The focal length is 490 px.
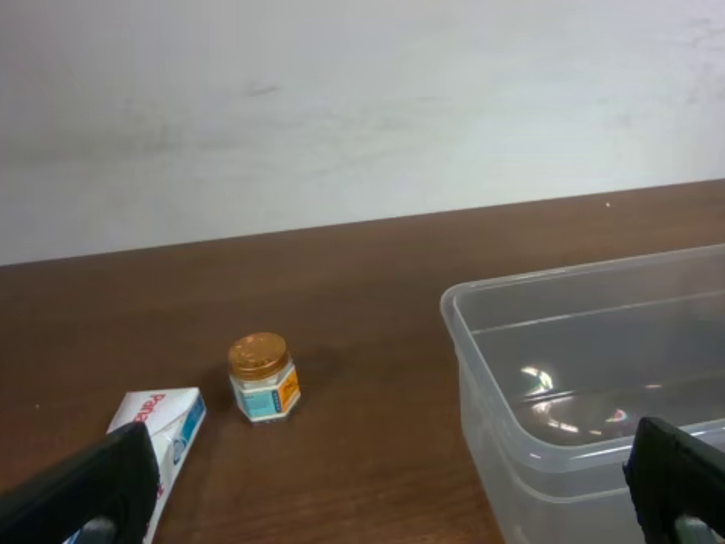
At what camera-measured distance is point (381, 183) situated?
2.017ft

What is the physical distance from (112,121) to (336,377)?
39.4 cm

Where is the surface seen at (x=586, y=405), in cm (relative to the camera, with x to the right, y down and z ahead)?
(15.0, 8.9, 31.7)

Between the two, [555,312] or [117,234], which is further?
[117,234]

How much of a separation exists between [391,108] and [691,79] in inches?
15.28

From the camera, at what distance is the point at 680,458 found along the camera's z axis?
0.075 metres

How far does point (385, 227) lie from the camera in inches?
24.22

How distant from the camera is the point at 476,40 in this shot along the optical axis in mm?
550

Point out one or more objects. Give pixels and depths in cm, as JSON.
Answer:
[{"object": "box", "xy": [166, 426], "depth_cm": 29.7}, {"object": "jar", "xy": [263, 378], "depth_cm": 32.4}]

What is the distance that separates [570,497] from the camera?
20.0 cm

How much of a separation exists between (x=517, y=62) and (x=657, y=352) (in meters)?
0.389

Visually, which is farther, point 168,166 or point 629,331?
point 168,166

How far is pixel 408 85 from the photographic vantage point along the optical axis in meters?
0.565

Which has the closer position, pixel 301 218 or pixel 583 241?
pixel 583 241

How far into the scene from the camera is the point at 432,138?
0.596 metres

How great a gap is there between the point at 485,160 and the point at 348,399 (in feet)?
1.274

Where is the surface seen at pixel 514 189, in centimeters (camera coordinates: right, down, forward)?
(20.2, -10.9, 63.6)

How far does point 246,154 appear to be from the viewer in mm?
584
